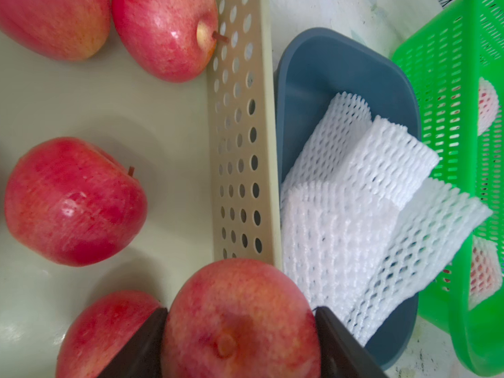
Question: Give me the position of the smooth red apple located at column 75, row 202, taking the gripper's closed fingertip point as the reference, in inches along the camera axes (x right, y down, z forward).
Answer: [-3.0, -1.8, 0.3]

